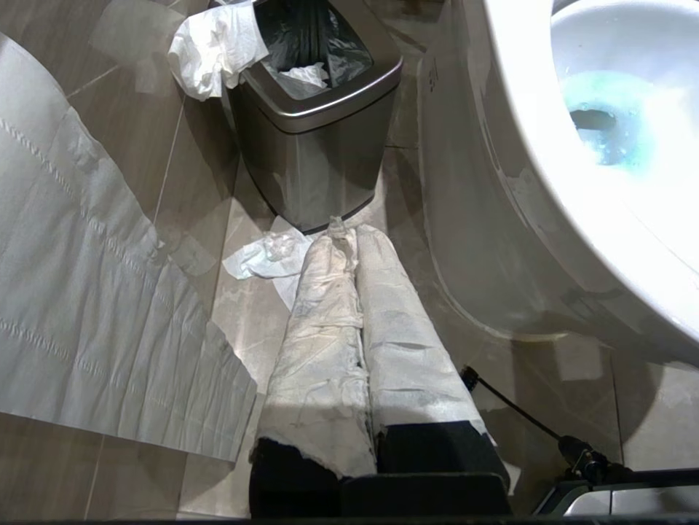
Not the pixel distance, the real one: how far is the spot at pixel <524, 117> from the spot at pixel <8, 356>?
Around 37.4 cm.
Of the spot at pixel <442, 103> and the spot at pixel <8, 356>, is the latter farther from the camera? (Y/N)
N.
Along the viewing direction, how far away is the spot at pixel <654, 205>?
Around 55.3 cm.
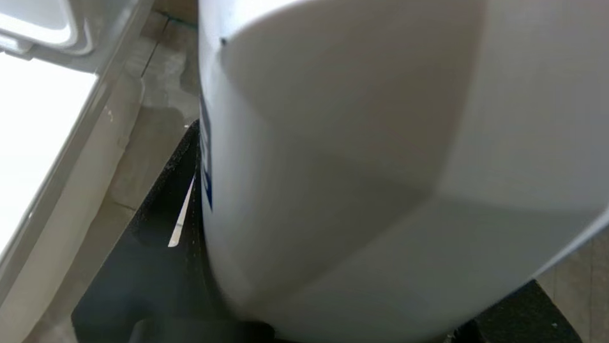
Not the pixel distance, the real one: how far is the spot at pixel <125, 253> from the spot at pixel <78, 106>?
Around 24.7 cm.
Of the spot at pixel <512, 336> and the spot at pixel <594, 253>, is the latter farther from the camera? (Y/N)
Y.
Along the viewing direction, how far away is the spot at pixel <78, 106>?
Around 27.4 cm.
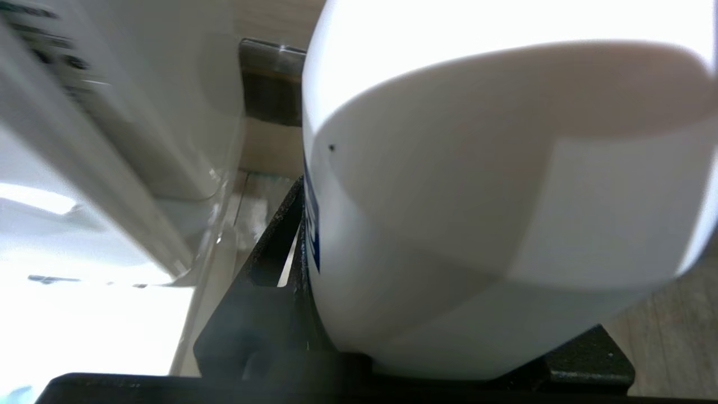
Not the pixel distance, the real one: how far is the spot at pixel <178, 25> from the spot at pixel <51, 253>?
Around 20.2 cm.
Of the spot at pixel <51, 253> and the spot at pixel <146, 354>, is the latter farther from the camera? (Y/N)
Y.
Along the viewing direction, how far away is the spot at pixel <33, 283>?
Around 34.2 cm.
